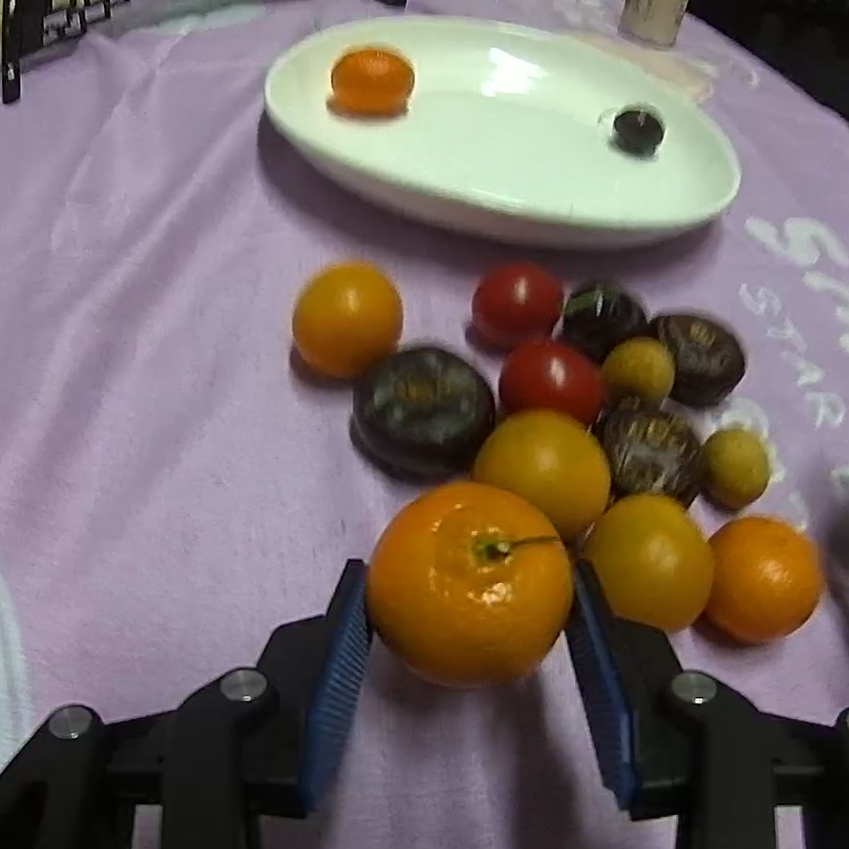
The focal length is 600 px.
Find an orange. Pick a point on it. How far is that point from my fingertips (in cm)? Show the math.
Where the fingertips would meet: at (463, 577), depth: about 13.1 cm
Orange: at (469, 583), depth: about 9.8 cm
Forward = object depth - fingertip depth = 9.8 - 13.1 = -3.3 cm
Right of the fingertips: about 0.1 cm
Down from the fingertips: about -0.8 cm
Straight-line distance = sqrt(forward^2 + right^2 + down^2) = sqrt((-3.3)^2 + 0.1^2 + (-0.8)^2) = 3.4 cm
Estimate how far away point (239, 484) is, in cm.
16.2
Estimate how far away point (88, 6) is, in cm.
35.4
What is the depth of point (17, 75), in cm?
31.1
